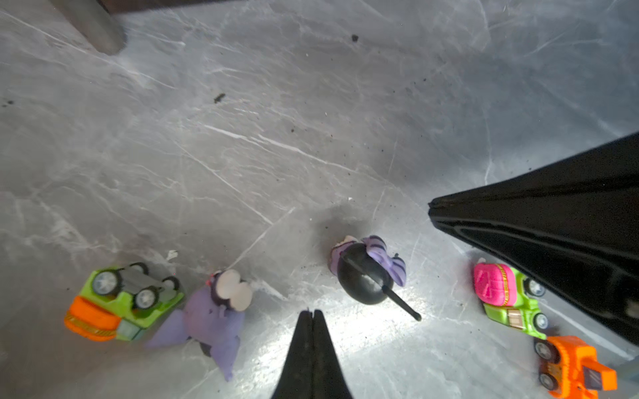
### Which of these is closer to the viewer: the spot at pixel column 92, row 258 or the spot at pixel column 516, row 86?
The spot at pixel column 92, row 258.

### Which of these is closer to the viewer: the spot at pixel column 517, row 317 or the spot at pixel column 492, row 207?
The spot at pixel column 492, row 207.

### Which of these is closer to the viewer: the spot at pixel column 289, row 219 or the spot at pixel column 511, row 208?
The spot at pixel column 511, row 208.

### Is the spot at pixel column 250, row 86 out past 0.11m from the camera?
Yes.

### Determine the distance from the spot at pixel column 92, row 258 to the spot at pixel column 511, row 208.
0.233m.

